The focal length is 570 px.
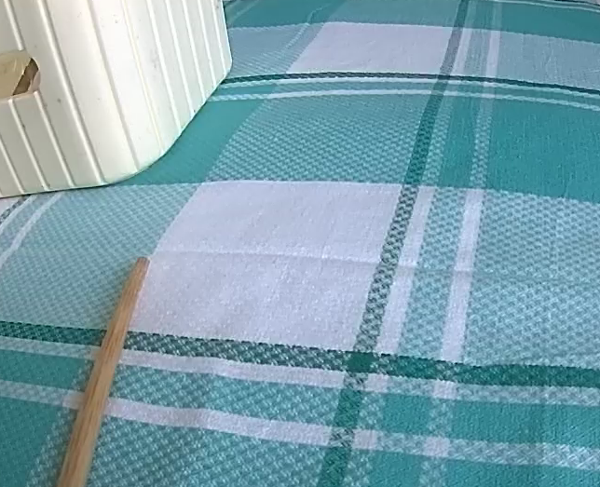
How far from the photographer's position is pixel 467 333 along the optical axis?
144mm

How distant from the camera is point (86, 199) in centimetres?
22.7

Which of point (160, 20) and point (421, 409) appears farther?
point (160, 20)

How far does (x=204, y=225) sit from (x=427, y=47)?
0.570 feet

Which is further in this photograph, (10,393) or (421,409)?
(10,393)

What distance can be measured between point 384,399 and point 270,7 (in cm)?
33.3

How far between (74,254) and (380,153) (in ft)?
0.390

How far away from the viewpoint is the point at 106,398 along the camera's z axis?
0.146m

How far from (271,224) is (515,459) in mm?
110

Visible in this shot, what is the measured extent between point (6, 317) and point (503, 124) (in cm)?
20.3

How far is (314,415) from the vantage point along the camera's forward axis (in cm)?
13.2

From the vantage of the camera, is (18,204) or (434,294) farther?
(18,204)

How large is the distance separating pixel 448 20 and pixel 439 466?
0.969 feet

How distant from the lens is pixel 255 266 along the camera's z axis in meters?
0.176

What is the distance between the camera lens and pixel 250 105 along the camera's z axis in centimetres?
26.6

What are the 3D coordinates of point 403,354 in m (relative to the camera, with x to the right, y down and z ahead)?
(0.026, 0.028, 0.142)

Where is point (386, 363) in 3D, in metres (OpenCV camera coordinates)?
(0.021, 0.030, 0.140)

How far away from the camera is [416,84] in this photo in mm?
260

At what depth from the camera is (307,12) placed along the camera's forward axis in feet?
1.209

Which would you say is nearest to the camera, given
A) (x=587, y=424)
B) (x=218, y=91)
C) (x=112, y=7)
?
(x=587, y=424)

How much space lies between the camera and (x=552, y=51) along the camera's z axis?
285mm

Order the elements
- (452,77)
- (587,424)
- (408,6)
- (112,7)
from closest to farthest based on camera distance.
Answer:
(587,424) → (112,7) → (452,77) → (408,6)

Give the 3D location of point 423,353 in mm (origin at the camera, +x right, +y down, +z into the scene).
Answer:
(31, 28, 141)
